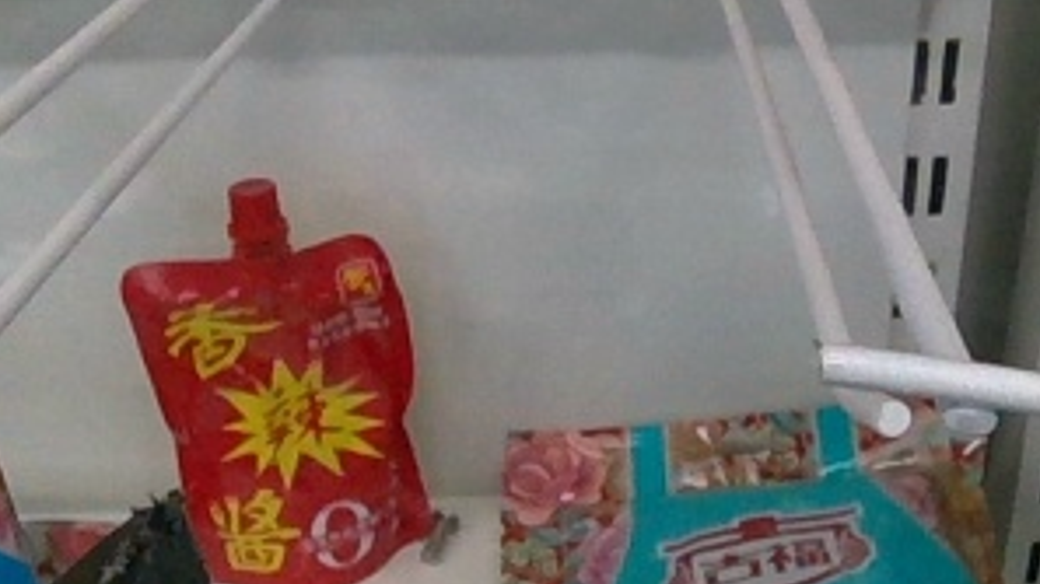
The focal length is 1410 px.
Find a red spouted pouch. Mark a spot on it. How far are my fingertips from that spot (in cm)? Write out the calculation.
Where the fingertips would meet: pixel (766, 565), depth ≈ 10.0 cm
Red spouted pouch: pixel (274, 344), depth ≈ 52.1 cm
Forward = object depth − fingertip depth = 52.1 − 10.0 = 42.1 cm
Right of the fingertips ≈ -14.5 cm
Down from the fingertips ≈ 1.3 cm
Total distance = √(forward² + right² + down²) = √(42.1² + (-14.5)² + 1.3²) = 44.5 cm
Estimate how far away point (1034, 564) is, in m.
0.67
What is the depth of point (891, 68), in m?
0.53
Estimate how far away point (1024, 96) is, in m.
0.57
